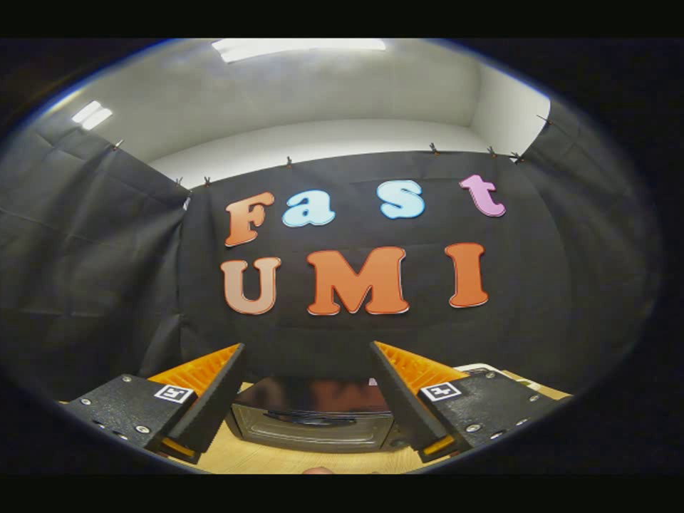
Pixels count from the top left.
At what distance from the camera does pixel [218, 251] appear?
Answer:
About 3.4 feet.
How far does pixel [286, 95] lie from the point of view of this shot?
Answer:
About 4.9 feet.
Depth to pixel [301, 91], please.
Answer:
About 4.8 feet.
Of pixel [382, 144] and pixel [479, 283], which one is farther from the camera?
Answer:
Pixel [382, 144].
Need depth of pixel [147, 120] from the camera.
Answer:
About 4.0 feet.
